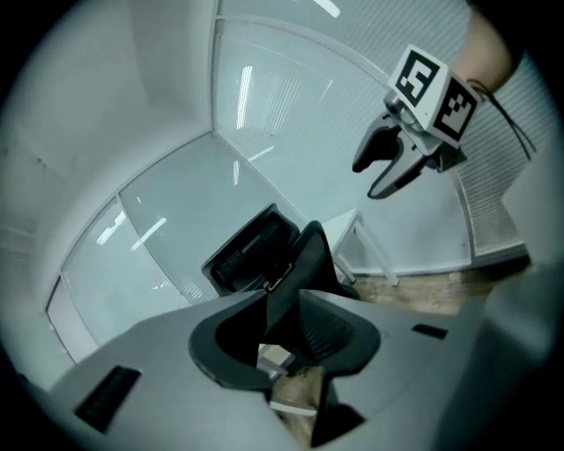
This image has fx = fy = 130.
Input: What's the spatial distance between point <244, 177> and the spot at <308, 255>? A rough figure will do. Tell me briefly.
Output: roughly 1.13 meters
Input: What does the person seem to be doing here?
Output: Someone seems to be holding up a hand-held gripper with its jaws open, with no clear task under way yet.
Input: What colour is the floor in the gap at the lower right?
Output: The floor there is brown.
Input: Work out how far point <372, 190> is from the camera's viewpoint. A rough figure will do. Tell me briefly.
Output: Somewhere near 0.18 meters.
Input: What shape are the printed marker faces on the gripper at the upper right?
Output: Square
